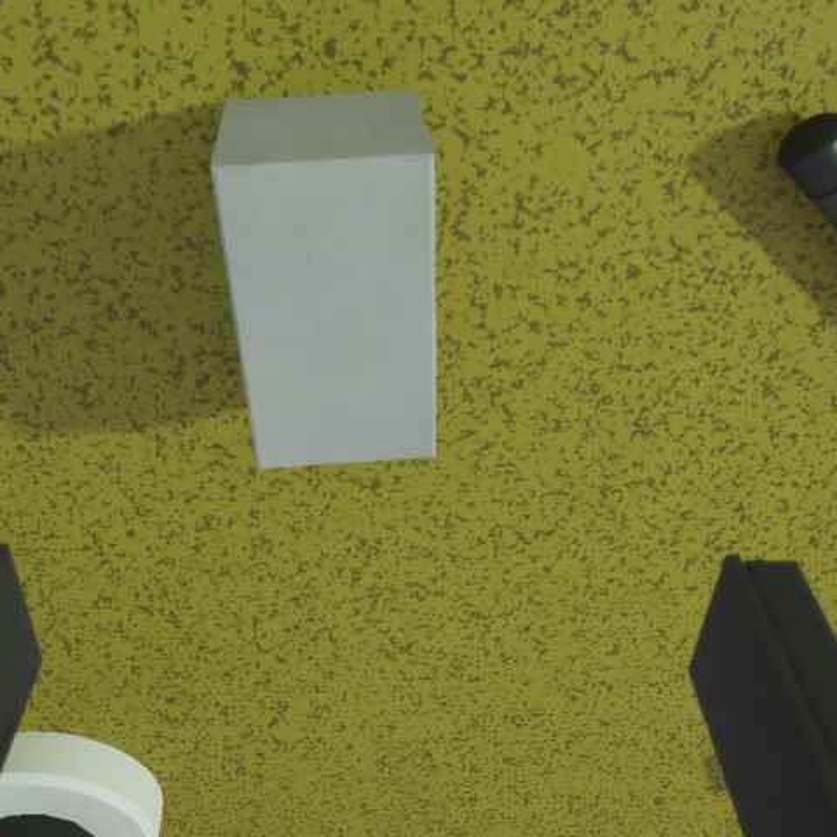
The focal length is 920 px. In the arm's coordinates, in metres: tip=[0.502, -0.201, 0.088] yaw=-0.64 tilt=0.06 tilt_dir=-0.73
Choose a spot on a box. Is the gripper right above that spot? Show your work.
Box: at (332, 274)
Going straight down, the gripper lands at: (346, 284)
Offset right in the picture ≈ -0.003 m
Offset up in the picture ≈ 0.003 m
Picture right, in the arm's axes = (cos(yaw), sin(yaw)) = (cos(-0.64), sin(-0.64)) = (0.802, -0.597)
Picture up, in the arm's axes = (-sin(yaw), cos(yaw)) = (0.597, 0.802)
Move = offset right · picture right + offset up · picture up = -0.003 · (0.802, -0.597) + 0.003 · (0.597, 0.802) = (-0.001, 0.004) m
New position = tip + move = (0.502, -0.201) + (-0.001, 0.004) = (0.501, -0.197) m
Length of the move = √((-0.001)² + 0.004²) = 0.004 m
Lined up (within 0.02 m)? 0.004 < 0.02, so yes
